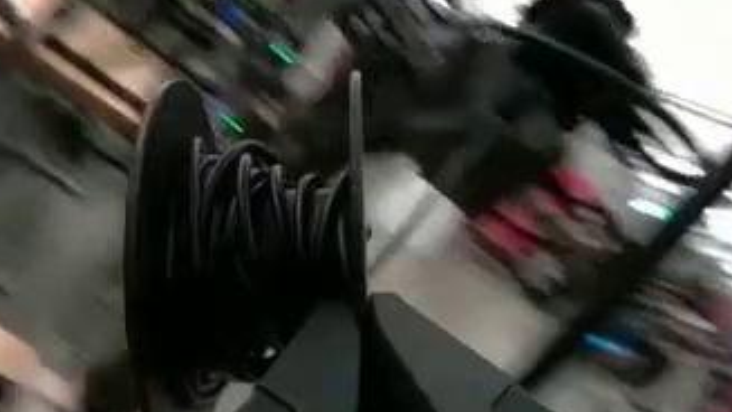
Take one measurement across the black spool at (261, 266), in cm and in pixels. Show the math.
True size ≈ 3.6 cm
Endpoints: (123, 269), (365, 264)
Apparent size = √((365 - 123)² + (269 - 264)²) = 242 px
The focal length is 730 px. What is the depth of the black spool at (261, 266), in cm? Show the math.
Depth = focal length × true size / apparent size = 730 × 3.6 / 242 = 10.9 cm
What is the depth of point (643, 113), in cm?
38.1
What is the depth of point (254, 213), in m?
0.115
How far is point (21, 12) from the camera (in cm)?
216.7
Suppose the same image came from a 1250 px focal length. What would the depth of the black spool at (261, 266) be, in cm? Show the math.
Depth = focal length × true size / apparent size = 1250 × 3.6 / 242 = 18.6 cm
